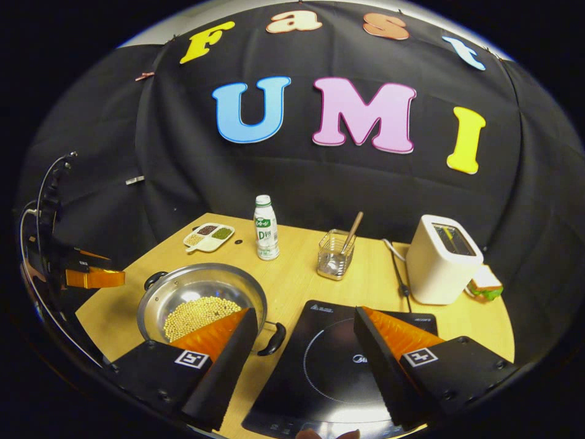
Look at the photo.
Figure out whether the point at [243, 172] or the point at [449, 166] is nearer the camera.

The point at [449, 166]

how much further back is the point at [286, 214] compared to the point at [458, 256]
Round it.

58 cm

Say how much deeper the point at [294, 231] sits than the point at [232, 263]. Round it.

19 cm

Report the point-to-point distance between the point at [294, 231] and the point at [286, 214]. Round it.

14 cm

